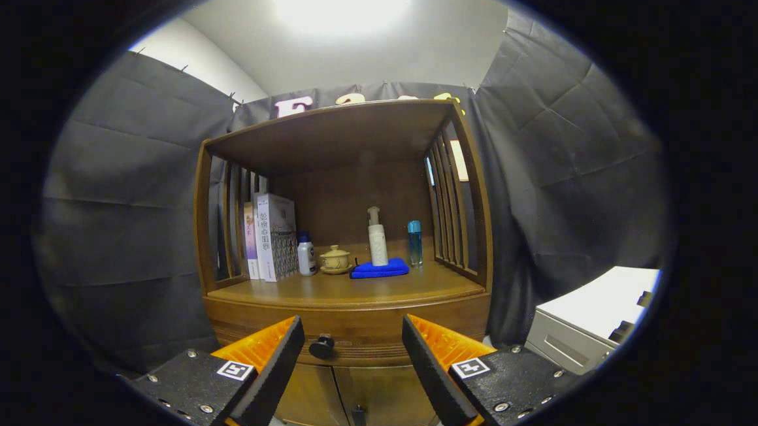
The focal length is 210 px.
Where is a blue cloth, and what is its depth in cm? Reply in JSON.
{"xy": [366, 270], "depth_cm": 49.5}
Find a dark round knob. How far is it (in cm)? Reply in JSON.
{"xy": [323, 345], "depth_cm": 27.8}
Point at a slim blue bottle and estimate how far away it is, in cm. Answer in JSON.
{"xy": [415, 247], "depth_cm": 55.2}
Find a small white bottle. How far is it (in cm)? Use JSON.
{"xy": [306, 246], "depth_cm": 55.2}
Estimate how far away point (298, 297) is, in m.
0.367
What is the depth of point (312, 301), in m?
0.342
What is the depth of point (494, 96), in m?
0.819
